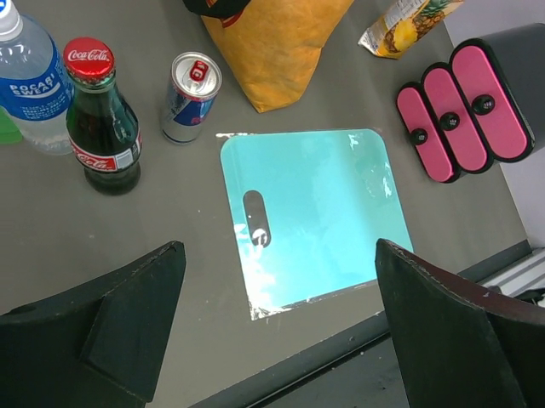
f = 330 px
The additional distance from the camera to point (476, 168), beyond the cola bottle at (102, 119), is 29.6 cm.
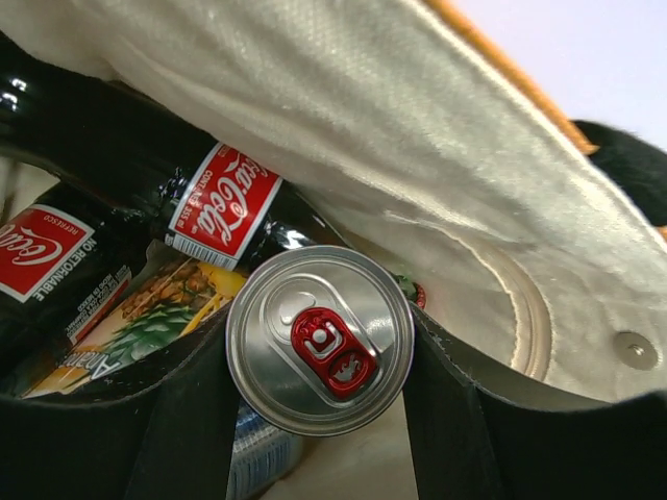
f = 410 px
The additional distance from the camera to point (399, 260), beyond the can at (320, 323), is 11.7 cm.
